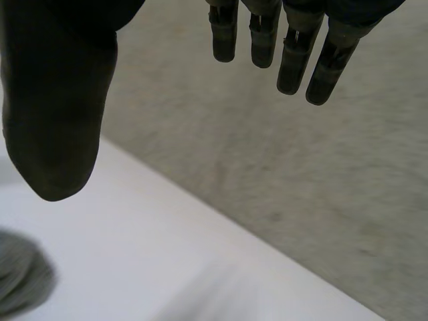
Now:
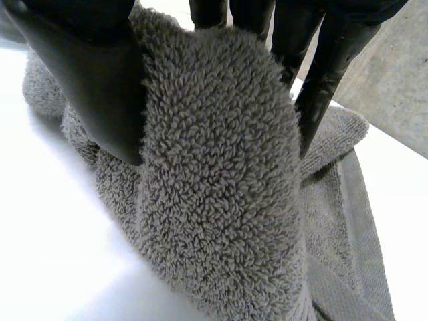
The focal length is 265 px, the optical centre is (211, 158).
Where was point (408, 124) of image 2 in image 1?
[249, 215]
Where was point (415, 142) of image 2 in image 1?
[256, 229]
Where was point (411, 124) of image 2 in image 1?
[251, 214]
